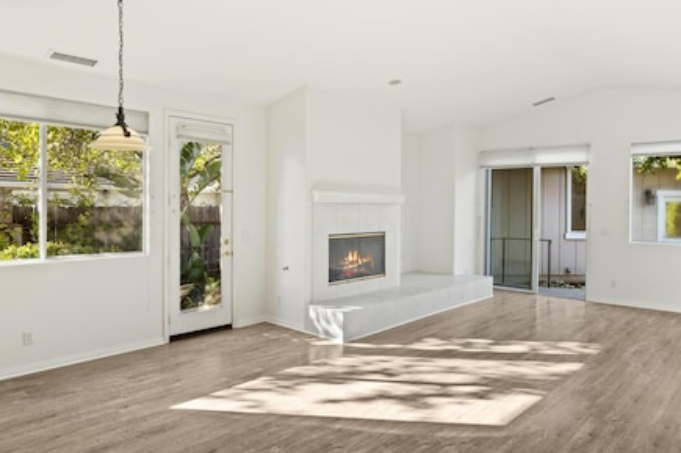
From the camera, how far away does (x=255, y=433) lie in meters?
3.53

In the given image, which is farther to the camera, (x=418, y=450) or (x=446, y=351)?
(x=446, y=351)

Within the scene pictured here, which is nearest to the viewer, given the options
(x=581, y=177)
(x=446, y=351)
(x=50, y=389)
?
(x=50, y=389)

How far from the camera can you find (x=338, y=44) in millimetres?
5341

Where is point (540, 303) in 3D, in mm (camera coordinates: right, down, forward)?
(3061, 1171, 8057)

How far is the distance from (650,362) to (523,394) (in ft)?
5.50

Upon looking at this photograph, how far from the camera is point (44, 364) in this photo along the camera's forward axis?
5.04 m

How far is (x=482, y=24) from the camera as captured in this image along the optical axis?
5.18m

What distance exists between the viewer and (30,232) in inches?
200

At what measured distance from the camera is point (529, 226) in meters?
9.03

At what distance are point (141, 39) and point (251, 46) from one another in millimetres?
946

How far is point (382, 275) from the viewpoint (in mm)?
7489

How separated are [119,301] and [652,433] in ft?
15.7

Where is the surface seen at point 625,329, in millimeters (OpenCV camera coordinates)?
(3400, 1233, 6215)

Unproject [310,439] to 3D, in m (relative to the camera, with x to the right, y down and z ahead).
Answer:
(-0.18, 1.33, 3.41)

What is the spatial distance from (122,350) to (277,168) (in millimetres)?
2625

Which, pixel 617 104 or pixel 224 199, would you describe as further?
pixel 617 104

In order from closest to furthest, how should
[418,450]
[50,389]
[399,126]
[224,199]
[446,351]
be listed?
[418,450]
[50,389]
[446,351]
[224,199]
[399,126]

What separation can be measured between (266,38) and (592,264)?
19.6ft

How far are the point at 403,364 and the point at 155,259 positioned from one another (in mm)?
2806

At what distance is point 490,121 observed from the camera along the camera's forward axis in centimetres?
904

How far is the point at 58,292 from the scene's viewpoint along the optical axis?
515 centimetres

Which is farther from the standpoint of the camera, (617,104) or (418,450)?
(617,104)
